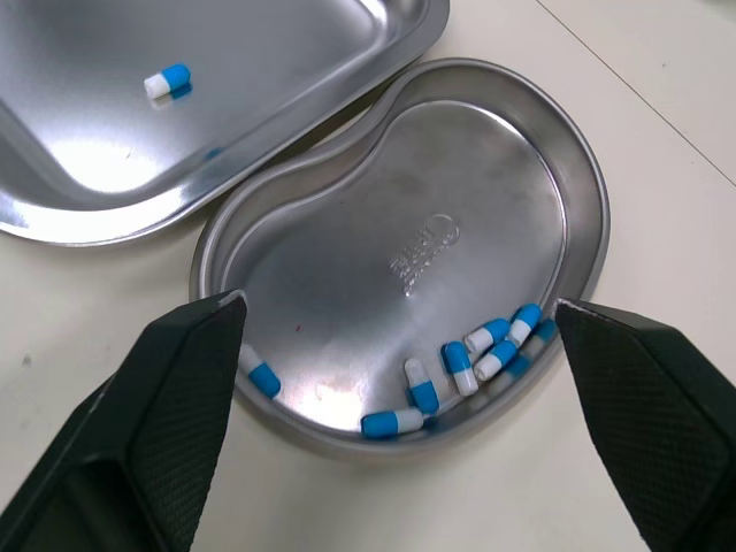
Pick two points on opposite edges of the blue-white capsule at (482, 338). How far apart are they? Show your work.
True span ≈ 2.0 cm
Opposite edges: (467, 347), (509, 323)
Span in pixels = √((509 − 467)² + (347 − 323)²) = 48 px
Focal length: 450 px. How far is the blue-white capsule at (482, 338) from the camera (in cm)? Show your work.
Depth = focal length × true span ÷ span in pixels = 450 × 2.0 ÷ 48 = 18.8 cm
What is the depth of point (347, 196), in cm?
18.0
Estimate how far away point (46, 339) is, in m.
0.141
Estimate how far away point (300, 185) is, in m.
0.166
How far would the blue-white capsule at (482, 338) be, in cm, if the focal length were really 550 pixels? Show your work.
Depth = focal length × true span ÷ span in pixels = 550 × 2.0 ÷ 48 = 22.9 cm
